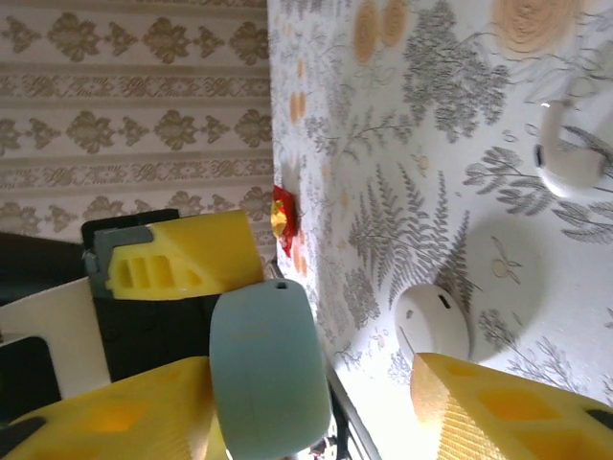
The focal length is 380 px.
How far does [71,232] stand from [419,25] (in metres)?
0.662

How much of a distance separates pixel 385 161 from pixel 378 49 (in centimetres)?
7.3

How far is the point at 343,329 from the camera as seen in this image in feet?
1.198

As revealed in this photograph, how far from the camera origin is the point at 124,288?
0.136 m

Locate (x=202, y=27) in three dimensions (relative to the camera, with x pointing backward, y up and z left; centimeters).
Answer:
(-61.3, 33.4, 17.6)

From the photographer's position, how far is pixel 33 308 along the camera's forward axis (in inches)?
5.90

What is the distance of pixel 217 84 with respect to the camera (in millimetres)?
644

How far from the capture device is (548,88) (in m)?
0.129

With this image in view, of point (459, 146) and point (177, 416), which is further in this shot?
point (459, 146)

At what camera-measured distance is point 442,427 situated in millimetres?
72

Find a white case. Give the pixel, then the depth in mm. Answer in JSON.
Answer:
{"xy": [432, 324], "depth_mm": 179}

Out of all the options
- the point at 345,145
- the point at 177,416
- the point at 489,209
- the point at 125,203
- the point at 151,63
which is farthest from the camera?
the point at 125,203

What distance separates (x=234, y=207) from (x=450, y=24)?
0.580m

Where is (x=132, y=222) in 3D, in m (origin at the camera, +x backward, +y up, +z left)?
(-0.170, 0.003, 0.081)

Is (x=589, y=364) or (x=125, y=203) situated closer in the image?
(x=589, y=364)

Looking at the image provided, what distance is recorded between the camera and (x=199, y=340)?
167 millimetres

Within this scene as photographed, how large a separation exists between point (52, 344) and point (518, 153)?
0.198 metres

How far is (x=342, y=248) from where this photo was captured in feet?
1.136
